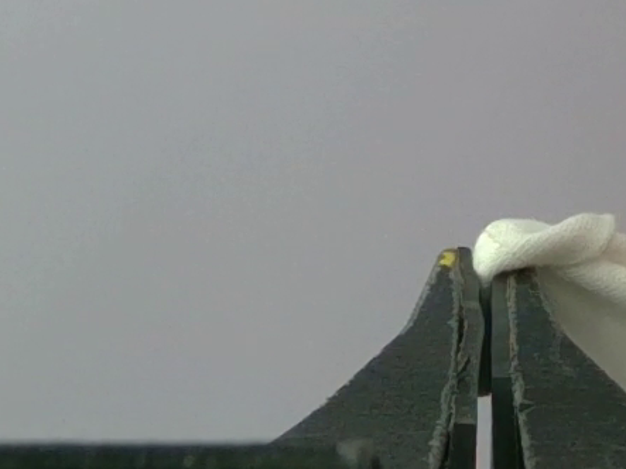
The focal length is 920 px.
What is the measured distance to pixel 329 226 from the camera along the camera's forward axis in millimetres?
345

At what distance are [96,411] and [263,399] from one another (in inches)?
2.15

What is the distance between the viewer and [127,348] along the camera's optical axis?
0.34 metres

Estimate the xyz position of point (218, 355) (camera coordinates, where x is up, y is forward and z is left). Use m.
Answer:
(-0.042, 0.339, 0.031)

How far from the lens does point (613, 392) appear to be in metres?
0.08

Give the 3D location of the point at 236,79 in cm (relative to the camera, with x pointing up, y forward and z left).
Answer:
(5.7, 34.2, 2.6)

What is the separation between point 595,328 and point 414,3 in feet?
0.73

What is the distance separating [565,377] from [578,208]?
11.29 inches

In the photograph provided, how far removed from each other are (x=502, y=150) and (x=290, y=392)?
0.12m

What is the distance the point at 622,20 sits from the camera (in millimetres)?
367

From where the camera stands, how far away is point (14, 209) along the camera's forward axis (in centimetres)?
33.3

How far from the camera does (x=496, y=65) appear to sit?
35.7 centimetres

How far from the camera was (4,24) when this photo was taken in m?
0.34

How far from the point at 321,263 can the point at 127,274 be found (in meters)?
0.07

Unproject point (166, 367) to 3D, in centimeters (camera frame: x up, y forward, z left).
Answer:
(-4.5, 33.6, 4.8)

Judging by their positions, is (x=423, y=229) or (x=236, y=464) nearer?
(x=236, y=464)

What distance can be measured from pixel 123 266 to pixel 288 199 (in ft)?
0.20

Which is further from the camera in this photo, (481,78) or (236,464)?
(481,78)

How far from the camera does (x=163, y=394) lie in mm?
336

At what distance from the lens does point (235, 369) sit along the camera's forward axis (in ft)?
1.11
